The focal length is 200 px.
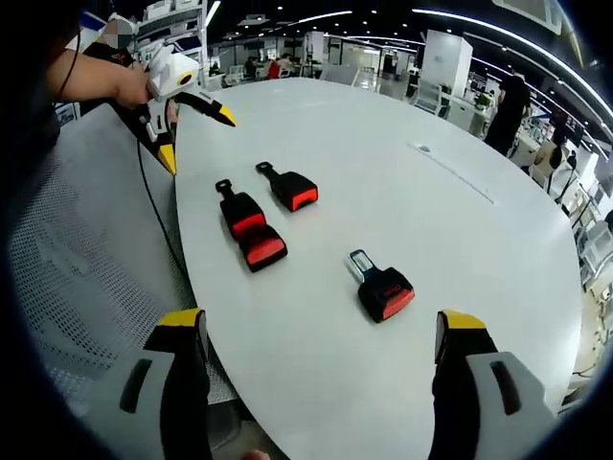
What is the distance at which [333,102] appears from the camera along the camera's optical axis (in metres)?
0.781

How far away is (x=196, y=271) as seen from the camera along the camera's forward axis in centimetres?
22.7

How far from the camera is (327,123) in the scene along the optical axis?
57.9cm

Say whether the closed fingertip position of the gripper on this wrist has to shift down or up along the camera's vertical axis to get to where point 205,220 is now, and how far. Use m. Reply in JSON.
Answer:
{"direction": "up", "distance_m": 0.075}

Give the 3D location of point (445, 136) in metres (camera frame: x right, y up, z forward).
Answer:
(0.551, 0.386, 0.646)

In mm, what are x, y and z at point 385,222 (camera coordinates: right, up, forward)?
(113, 10, 302)

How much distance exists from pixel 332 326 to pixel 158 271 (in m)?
0.238

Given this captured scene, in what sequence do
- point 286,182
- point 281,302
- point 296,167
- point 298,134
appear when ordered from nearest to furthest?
point 281,302
point 286,182
point 296,167
point 298,134

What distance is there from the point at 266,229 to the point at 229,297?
9.5 cm

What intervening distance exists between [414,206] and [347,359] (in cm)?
28.1

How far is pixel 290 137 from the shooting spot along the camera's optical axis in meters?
0.499

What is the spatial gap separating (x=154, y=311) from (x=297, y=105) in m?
0.812

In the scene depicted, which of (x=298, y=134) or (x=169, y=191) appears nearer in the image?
(x=169, y=191)

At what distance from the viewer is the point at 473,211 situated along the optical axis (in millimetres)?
351

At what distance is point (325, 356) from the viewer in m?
0.172

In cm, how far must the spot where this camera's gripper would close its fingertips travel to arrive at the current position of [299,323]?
8.1

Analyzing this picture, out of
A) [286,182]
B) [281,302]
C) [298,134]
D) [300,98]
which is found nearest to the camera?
[281,302]

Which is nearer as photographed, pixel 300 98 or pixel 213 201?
pixel 213 201

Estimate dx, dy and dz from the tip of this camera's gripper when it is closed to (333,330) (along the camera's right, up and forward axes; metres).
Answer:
(0.018, -0.043, 0.067)

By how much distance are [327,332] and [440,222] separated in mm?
271

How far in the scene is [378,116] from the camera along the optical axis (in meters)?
0.688

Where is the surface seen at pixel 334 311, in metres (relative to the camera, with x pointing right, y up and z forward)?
(0.023, -0.089, 0.206)

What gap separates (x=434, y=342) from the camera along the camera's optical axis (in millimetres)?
178

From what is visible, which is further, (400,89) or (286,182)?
(400,89)

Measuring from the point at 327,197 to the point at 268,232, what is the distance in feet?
0.433

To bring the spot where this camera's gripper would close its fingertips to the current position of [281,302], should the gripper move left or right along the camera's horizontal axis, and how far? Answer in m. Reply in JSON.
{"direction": "left", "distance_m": 0.039}

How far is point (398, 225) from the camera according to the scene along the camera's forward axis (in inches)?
11.77
